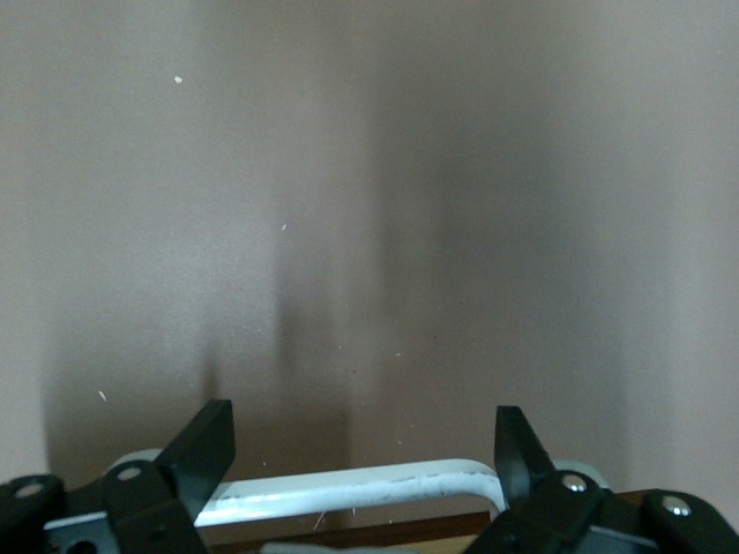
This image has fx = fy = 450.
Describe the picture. Two black gripper fingers are at either side of a white, curved bar with worn paint, in front of a plain, shiny greyish surface with small specks.
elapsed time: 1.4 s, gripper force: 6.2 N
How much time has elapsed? The elapsed time is 1.4 s.
what depth is the handle at 348,491 at
Answer in meters. 0.130 m.
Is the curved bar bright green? No, it's white.
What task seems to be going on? Possibly grasping or pulling a handle.
